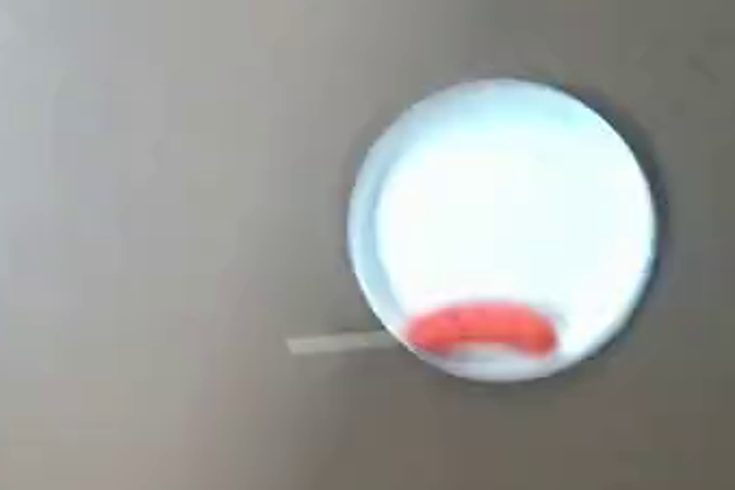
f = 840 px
Query: how wide the plate near (x=501, y=200) is? Reply in plain English.
Result: Edge to edge, the plate near (x=501, y=200) spans 192 millimeters.
Query: What depth would a depth sensor at the camera report for the plate near (x=501, y=200)? Reply in plain English.
Result: The range from the camera to the plate near (x=501, y=200) is 532 millimeters.
